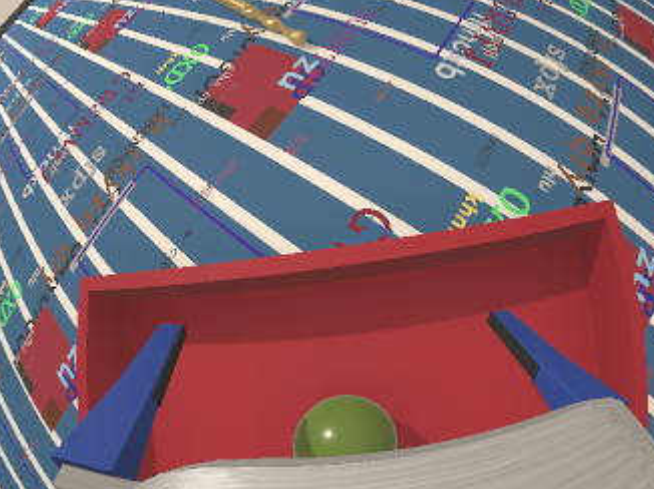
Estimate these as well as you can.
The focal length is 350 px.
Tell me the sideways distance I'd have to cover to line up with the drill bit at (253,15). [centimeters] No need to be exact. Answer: 4 cm to the left, approximately.
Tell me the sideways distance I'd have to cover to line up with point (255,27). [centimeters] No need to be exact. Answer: 4 cm to the left, approximately.
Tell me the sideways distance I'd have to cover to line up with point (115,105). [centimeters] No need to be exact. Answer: 16 cm to the left, approximately.
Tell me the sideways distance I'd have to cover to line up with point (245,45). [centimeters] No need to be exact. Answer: 5 cm to the left, approximately.
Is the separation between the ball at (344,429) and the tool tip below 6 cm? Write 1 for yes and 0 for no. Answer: 1
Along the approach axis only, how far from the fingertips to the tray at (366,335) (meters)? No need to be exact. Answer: Roughly 0.04 m ahead of the tips.
